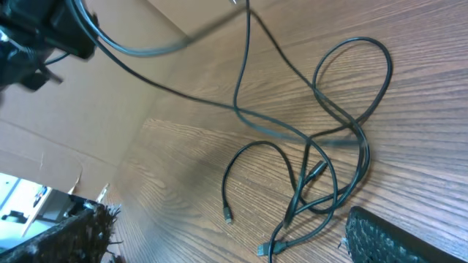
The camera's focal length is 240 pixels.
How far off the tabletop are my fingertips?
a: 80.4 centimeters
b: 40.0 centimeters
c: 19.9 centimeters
c

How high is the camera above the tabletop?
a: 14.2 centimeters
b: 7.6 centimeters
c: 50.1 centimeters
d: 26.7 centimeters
d

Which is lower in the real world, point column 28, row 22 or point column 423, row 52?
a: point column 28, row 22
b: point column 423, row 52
b

